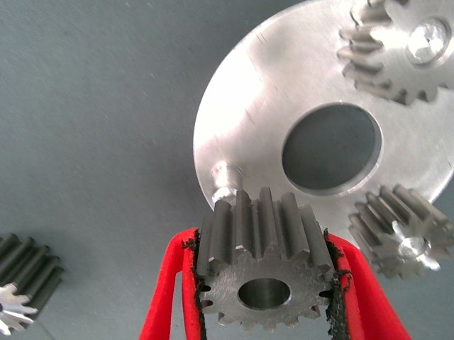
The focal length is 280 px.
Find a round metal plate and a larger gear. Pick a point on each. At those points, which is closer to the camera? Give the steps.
Round metal plate: at (281, 74), depth ~ 11.9 cm
Larger gear: at (265, 263), depth ~ 7.4 cm
Comparison: 7.4 < 11.9
Closer: larger gear
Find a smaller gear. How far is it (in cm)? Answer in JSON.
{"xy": [402, 234], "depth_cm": 12.7}
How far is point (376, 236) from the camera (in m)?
0.14
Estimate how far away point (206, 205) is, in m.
0.16
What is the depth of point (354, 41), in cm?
10.5
